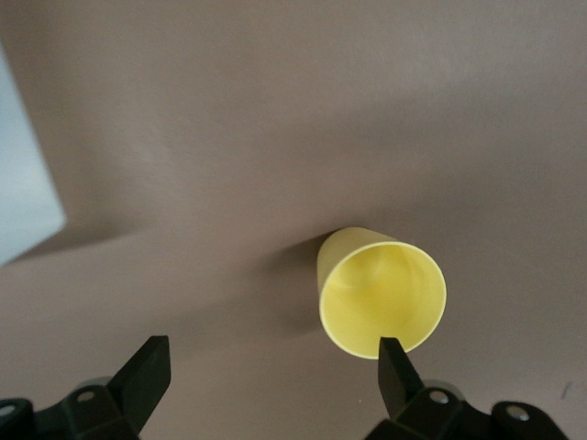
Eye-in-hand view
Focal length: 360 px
The distance from the fingertips to the cup at column 381, row 291 is 13.0 centimetres.
